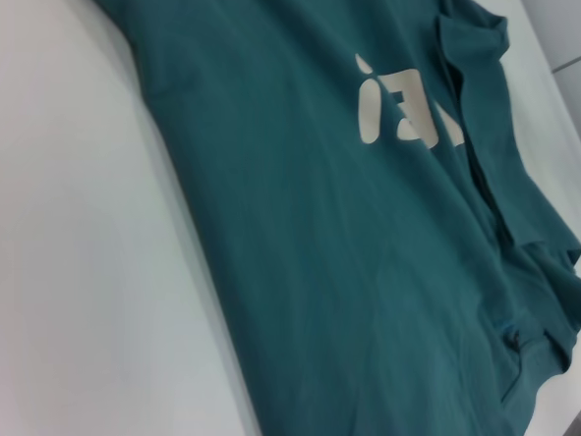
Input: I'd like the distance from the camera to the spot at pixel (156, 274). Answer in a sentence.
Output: The depth of the spot at pixel (156, 274) is 19.5 centimeters.
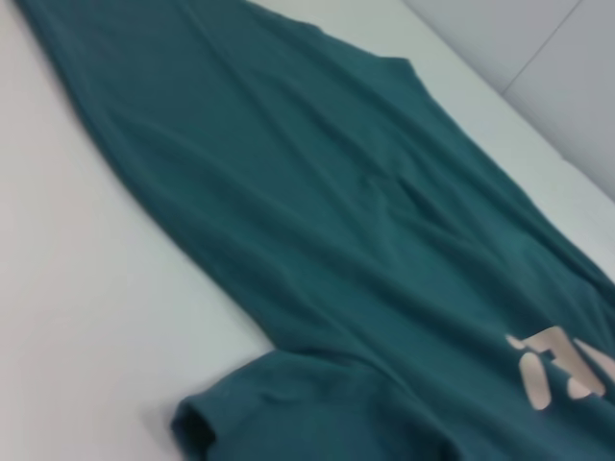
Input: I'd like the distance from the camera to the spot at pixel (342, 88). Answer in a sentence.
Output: The depth of the spot at pixel (342, 88) is 58.7 centimeters.
